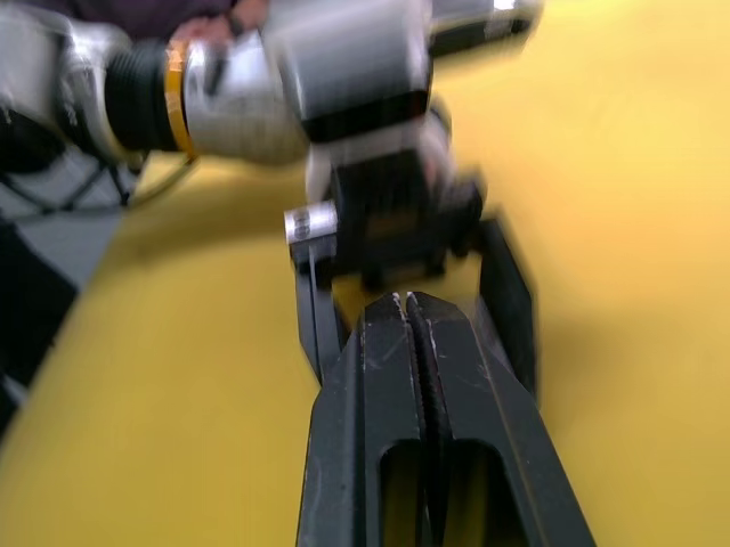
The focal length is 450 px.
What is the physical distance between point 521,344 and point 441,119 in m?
0.12

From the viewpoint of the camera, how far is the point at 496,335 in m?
0.16

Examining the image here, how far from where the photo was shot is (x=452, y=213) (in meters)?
0.17

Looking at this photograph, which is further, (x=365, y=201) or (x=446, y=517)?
(x=365, y=201)

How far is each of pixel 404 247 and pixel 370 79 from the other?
0.07m

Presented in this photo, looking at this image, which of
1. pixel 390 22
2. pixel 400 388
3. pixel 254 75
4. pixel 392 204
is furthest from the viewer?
pixel 254 75

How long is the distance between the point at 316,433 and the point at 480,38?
131 millimetres

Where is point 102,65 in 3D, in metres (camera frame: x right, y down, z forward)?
(-0.138, -0.104, 0.230)

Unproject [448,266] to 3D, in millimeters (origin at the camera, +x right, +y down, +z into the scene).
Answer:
(37, 0, 207)

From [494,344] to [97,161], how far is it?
0.24 m

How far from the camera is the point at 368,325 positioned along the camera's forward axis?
0.248 ft

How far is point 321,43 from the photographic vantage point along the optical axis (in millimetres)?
118

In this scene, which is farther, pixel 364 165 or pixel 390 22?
pixel 364 165

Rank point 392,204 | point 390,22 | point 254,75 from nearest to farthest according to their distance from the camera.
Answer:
point 390,22
point 392,204
point 254,75

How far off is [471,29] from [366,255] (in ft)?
0.28

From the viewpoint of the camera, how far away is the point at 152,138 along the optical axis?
0.794 ft

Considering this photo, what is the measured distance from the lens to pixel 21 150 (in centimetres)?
23.7

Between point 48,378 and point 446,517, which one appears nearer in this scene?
point 446,517

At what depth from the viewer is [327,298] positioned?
167mm

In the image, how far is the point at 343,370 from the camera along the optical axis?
0.231 ft

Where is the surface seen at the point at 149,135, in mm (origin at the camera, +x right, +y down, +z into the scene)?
(-117, -70, 240)

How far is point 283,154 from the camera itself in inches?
9.80

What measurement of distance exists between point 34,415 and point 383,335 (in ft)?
0.63
